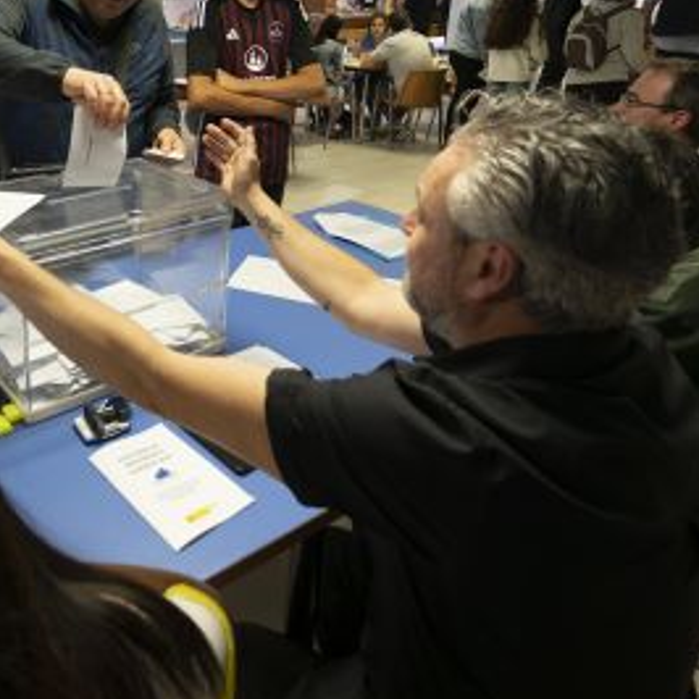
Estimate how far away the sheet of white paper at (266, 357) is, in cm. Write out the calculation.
Edges: (240, 349), (300, 368)
True size ≈ 13.2 cm
Apparent size = √((300 − 240)² + (368 − 349)²) = 63 px
Focal length ≈ 740 px
Depth = focal length × true size ÷ apparent size = 740 × 13.2 ÷ 63 = 155.0 cm
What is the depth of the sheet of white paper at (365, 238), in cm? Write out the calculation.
Edges: (312, 216), (406, 249)
True size ≈ 31.0 cm
Apparent size = √((406 − 312)² + (249 − 216)²) = 100 px
Depth = focal length × true size ÷ apparent size = 740 × 31.0 ÷ 100 = 229.4 cm
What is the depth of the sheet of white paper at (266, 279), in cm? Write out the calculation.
Edges: (228, 282), (316, 302)
True size ≈ 23.9 cm
Apparent size = √((316 − 228)² + (302 − 282)²) = 90 px
Depth = focal length × true size ÷ apparent size = 740 × 23.9 ÷ 90 = 196.5 cm
